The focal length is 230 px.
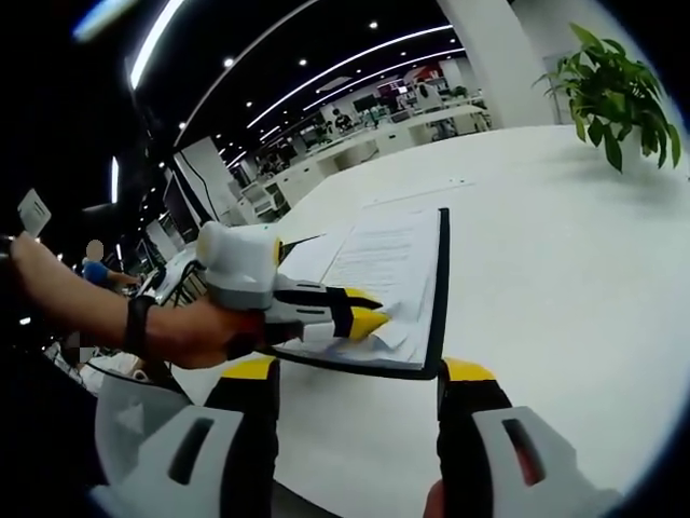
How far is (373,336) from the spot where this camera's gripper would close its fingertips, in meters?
0.115

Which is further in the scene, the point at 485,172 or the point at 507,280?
the point at 485,172

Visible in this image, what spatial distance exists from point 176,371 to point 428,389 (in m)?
0.539

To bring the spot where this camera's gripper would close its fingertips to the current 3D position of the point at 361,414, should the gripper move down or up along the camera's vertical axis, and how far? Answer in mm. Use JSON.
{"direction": "down", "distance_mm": 80}

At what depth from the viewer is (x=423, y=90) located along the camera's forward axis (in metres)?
3.288

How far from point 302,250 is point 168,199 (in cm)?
58.4

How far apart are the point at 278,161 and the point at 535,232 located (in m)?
5.346

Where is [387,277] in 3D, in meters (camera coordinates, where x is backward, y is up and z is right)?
(-0.308, -0.019, 0.046)

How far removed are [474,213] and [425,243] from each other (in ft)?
0.386

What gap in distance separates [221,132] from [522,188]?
19.558 ft

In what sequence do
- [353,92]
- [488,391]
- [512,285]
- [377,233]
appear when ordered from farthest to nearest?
1. [353,92]
2. [377,233]
3. [512,285]
4. [488,391]

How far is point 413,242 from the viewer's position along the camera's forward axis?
1.147 ft

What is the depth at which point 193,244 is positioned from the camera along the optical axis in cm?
66.1

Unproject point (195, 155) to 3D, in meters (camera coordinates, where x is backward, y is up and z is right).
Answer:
(-3.517, 2.260, -3.305)

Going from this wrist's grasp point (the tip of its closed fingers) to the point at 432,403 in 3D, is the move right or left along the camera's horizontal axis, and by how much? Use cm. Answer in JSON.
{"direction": "right", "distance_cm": 6.4}

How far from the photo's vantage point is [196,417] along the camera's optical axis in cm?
4.8

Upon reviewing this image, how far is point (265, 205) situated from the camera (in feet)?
10.530

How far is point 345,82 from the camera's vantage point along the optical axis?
4.648 m

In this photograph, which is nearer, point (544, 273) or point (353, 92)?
point (544, 273)

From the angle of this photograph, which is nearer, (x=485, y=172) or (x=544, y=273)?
(x=544, y=273)

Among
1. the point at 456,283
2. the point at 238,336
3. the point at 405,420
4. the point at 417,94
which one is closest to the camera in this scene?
the point at 405,420

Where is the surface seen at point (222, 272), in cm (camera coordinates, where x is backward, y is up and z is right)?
(-16.9, -0.7, -11.0)

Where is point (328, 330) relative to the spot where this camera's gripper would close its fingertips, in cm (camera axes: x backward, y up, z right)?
(-8.3, -0.1, -2.8)

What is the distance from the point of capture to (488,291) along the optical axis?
22.4 cm

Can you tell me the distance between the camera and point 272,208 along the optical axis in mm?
3205

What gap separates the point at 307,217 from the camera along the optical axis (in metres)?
0.744

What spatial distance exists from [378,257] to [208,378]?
0.370m
